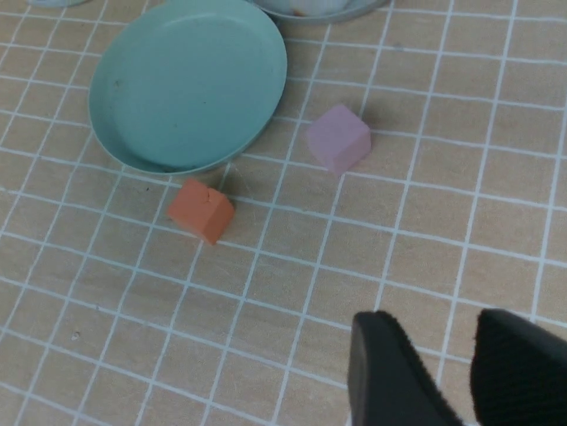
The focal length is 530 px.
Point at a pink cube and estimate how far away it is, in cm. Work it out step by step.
Location: (339, 142)
Edge pixels: (321, 116), (357, 161)
Apparent size = sqrt((357 - 321)^2 + (161 - 116)^2) = 58 px
Actual size ≈ 4.4 cm
Distance = focal length * actual size / apparent size = 530 * 4.4 / 58 = 40.2 cm
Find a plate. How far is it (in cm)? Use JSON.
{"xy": [189, 78], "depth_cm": 49.8}
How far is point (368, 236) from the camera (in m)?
0.400
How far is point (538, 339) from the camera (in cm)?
9.5
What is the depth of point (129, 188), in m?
0.476
